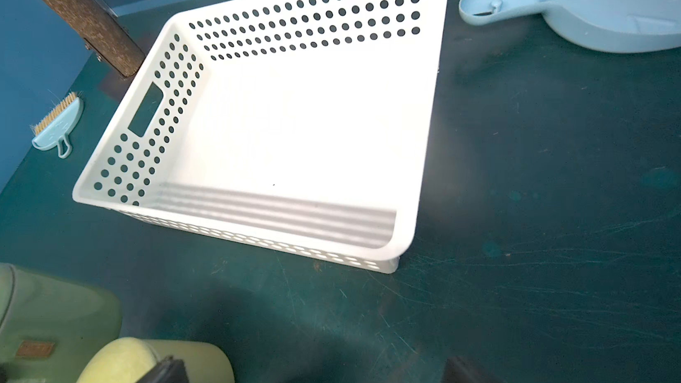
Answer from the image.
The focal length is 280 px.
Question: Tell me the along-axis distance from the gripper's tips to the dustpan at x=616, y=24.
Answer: 0.218m.

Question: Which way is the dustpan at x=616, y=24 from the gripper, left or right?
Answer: Right.

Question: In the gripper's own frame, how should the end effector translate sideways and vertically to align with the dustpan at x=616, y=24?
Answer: Right 0.253m, then up 0.122m.

